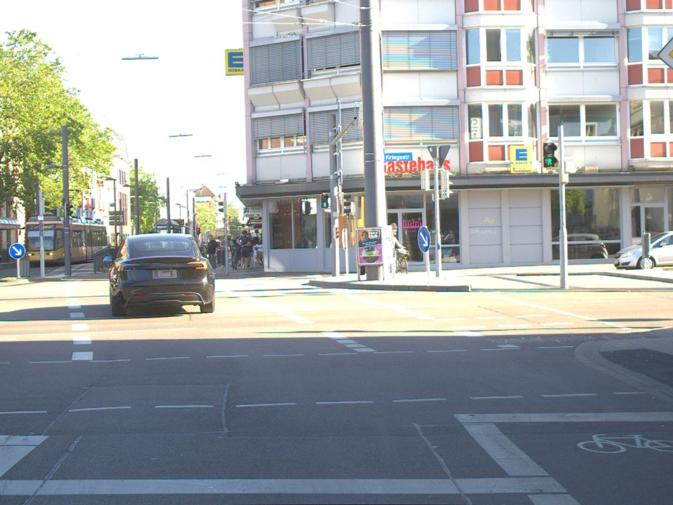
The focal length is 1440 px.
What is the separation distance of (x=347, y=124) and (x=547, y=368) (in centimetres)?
3998

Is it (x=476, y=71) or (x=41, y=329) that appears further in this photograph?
(x=476, y=71)

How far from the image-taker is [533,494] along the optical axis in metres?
8.14

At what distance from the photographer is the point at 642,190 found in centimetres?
5917

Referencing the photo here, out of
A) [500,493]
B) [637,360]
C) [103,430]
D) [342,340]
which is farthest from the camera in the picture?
[342,340]

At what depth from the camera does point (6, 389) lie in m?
13.6

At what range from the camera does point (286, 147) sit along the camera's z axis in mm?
65758

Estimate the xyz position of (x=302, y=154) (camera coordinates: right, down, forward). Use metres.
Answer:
(-1.42, -4.10, 60.58)

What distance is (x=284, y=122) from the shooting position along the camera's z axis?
61.0 metres

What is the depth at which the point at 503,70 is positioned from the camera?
58019 mm

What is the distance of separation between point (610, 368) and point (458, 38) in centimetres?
4373

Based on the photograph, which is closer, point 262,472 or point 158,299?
point 262,472

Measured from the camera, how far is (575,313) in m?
23.8

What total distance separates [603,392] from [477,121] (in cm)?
4582

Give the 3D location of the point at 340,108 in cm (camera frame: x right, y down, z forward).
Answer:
(15, -582, 5874)

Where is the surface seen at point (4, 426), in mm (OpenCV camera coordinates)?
(-2534, 1322, 11020)

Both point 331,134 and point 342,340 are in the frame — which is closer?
point 342,340

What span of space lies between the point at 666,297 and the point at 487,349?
1074cm

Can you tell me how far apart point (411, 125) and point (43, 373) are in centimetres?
4344

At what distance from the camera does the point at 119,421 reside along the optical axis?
36.9 ft

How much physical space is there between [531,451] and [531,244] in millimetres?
49468

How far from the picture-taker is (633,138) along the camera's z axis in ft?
194

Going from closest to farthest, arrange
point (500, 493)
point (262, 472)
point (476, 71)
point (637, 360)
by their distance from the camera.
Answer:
point (500, 493) → point (262, 472) → point (637, 360) → point (476, 71)
